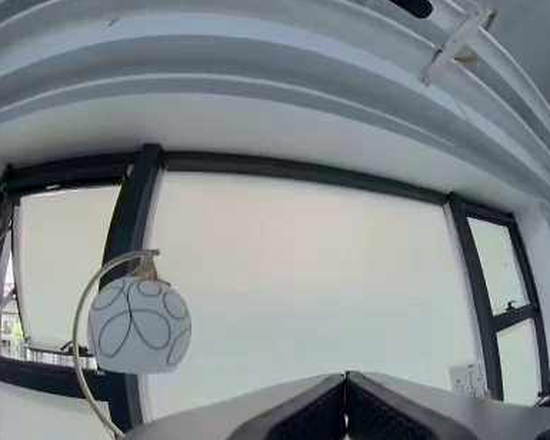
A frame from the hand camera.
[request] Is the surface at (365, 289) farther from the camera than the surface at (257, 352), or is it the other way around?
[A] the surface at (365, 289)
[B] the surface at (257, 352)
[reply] A
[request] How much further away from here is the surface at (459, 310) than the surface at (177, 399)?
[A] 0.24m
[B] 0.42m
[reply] A
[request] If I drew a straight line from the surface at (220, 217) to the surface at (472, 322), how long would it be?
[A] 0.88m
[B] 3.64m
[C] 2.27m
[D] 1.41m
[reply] D
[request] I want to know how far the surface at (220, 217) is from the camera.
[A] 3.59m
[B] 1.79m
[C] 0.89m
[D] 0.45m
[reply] C
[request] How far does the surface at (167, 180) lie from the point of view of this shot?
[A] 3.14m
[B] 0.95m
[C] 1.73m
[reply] B
